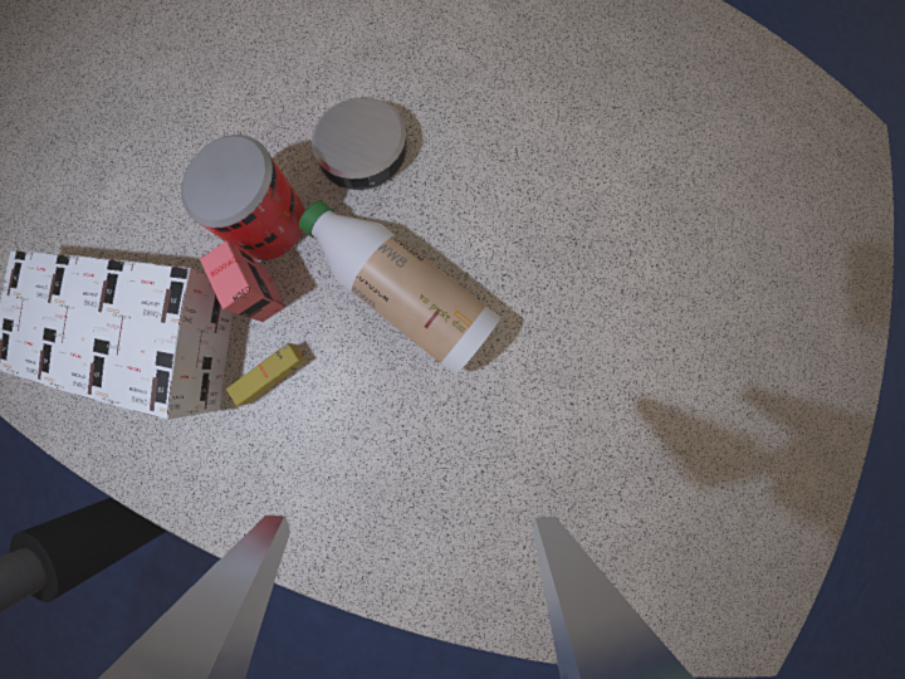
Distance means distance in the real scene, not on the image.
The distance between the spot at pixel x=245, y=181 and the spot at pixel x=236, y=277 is 68 mm.
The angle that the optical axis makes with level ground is 85°.
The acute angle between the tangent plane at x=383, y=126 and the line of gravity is 90°.
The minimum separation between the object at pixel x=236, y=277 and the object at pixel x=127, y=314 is 8 mm.
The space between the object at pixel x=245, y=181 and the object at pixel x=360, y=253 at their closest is 5 mm.
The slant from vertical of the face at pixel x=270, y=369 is 89°.
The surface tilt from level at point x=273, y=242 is 90°.
